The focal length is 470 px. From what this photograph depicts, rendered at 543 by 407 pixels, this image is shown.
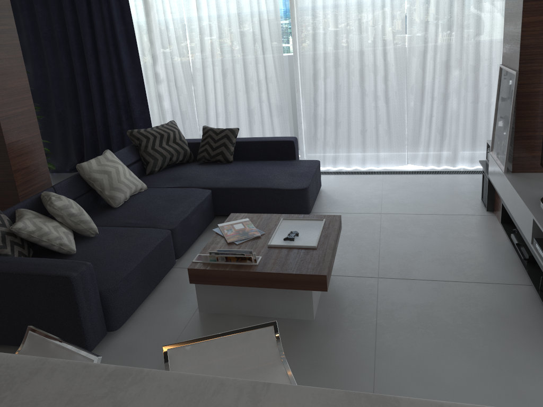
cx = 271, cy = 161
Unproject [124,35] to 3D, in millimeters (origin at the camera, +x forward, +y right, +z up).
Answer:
(5465, -1711, 1477)

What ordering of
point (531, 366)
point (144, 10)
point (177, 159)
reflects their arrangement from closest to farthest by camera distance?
point (531, 366) < point (177, 159) < point (144, 10)

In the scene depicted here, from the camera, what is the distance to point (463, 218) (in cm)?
380

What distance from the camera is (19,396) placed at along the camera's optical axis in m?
1.23

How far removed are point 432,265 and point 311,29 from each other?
286 centimetres

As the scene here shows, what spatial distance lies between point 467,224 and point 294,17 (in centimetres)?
280

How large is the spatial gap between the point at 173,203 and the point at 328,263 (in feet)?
5.42

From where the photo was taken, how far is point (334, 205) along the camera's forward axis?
4.29 m

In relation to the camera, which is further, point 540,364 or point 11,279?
point 11,279

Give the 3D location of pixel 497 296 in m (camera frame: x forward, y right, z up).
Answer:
(2.75, 1.32, -0.79)

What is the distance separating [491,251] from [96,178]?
3.01 meters

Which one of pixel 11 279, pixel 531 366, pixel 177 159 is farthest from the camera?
pixel 177 159

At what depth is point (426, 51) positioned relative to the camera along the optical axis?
4693mm

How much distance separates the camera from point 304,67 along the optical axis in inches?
200

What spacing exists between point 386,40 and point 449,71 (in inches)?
27.8

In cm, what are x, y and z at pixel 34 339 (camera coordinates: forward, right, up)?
(159, -80, -61)

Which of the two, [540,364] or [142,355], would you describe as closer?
[540,364]

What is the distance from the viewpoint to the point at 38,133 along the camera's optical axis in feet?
15.3

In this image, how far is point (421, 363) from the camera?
2.28 m

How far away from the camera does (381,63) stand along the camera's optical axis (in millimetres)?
4897

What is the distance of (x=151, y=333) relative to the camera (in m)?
2.68

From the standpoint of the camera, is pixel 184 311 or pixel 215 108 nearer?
pixel 184 311

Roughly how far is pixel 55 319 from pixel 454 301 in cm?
223
